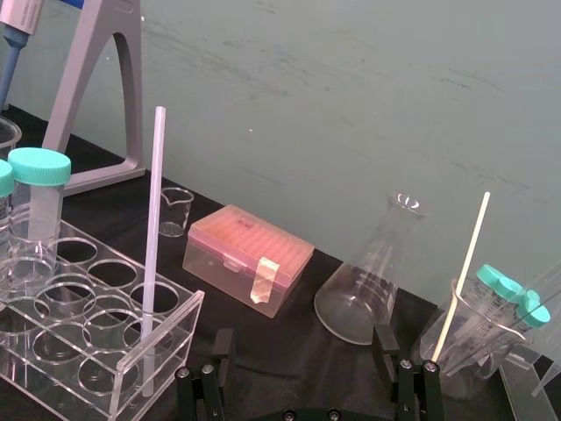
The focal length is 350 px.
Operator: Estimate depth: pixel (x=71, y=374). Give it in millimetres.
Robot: 203 mm, roughly.
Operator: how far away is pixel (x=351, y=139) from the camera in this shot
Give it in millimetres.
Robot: 687 mm from the camera.
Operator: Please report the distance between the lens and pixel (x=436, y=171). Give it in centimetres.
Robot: Estimated at 65.4 cm.
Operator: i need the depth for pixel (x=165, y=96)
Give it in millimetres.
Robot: Around 799 mm.
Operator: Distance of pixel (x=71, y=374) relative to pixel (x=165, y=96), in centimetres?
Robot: approx 71.9 cm
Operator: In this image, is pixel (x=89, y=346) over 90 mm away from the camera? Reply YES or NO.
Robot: YES
